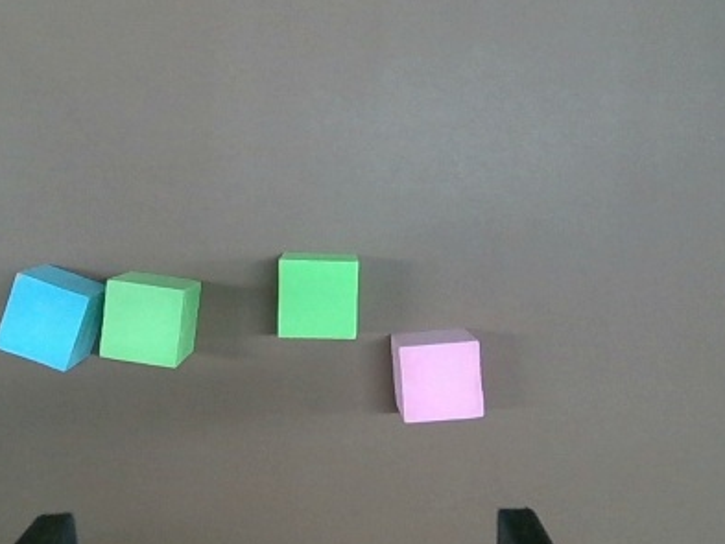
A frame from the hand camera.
[INFO] camera depth of point (641, 288): 60.8 cm.
[INFO] point (248, 508) depth: 61.5 cm.
[INFO] distance from camera to point (711, 133): 59.6 cm.
[INFO] viewer distance to point (318, 142): 58.5 cm.
[INFO] point (410, 133) z distance from camera: 58.7 cm.
[INFO] point (641, 288) ↔ point (663, 172) distance: 9.8 cm.
[INFO] Euclidean distance point (248, 508) to point (410, 133): 34.7 cm.
